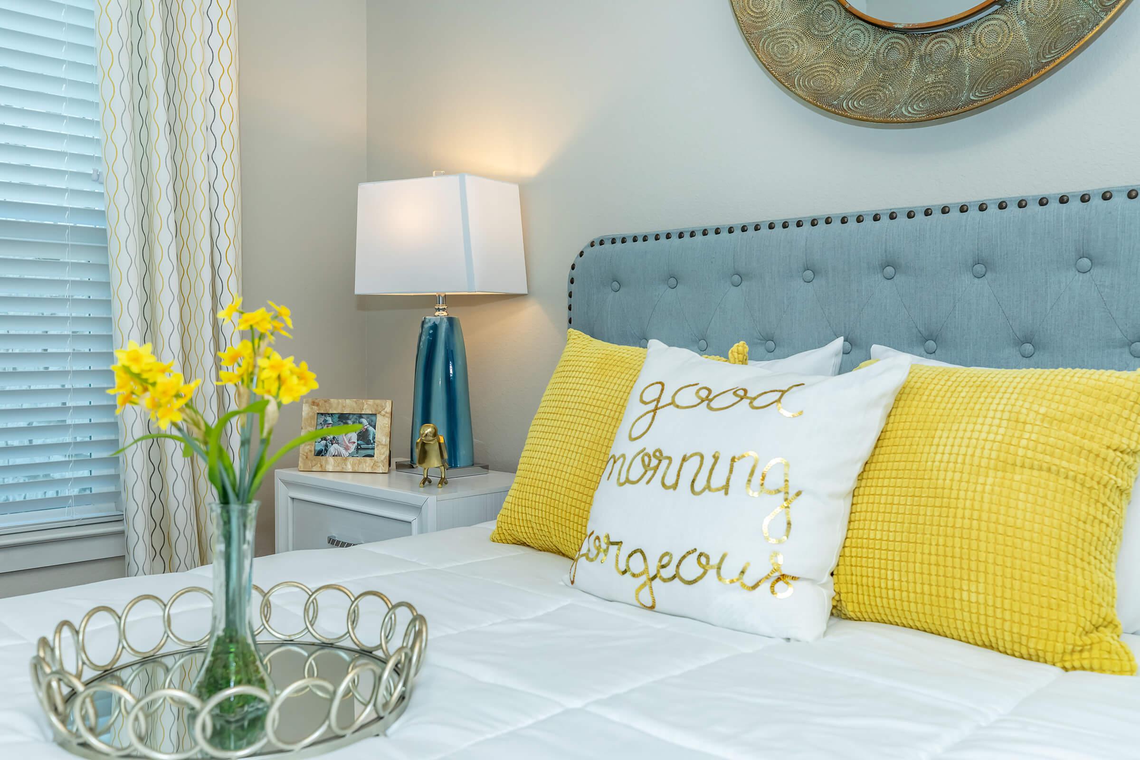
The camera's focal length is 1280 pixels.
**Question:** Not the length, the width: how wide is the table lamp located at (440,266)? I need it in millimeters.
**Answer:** It measures about 402 millimeters.

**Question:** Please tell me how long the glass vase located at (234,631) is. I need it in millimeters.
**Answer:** Around 278 millimeters long.

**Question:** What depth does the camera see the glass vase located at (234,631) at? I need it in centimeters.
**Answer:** 146.3 centimeters or so.

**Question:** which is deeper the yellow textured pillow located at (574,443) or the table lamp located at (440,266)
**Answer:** The table lamp is deeper.

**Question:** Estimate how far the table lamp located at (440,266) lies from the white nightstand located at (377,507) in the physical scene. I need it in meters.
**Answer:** roughly 0.575 meters

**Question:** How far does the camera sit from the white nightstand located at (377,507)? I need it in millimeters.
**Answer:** I'd estimate 2910 millimeters.

